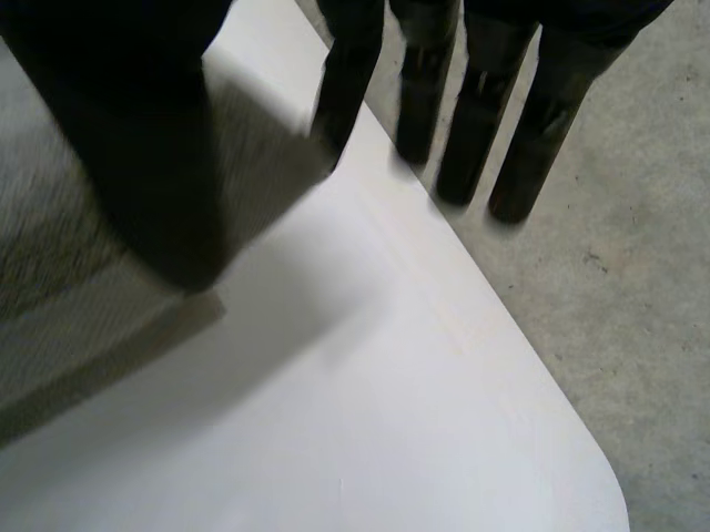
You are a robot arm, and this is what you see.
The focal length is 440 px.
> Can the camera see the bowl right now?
nope
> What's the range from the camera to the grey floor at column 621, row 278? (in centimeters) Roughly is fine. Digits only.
45
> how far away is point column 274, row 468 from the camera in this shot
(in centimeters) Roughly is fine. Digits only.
23
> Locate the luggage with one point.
not in frame
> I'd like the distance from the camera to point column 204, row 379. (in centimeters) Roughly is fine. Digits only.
22
